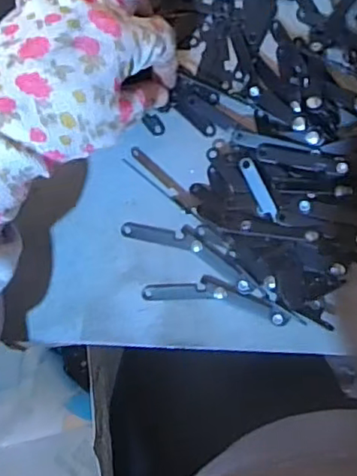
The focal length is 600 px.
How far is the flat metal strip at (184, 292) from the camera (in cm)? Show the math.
Edge pixels: (141, 293), (226, 291)
True size: about 5.2 cm
Size in the image = sqrt((226 - 141)^2 + (293 - 291)^2) = 85 px
Distance from the camera = focal length * true size / size in the image = 600 * 5.2 / 85 = 36.7 cm
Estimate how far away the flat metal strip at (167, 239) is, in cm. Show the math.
Edge pixels: (121, 226), (203, 244)
True size: about 5.2 cm
Size in the image = sqrt((203 - 121)^2 + (244 - 226)^2) = 84 px
Distance from the camera = focal length * true size / size in the image = 600 * 5.2 / 84 = 37.1 cm
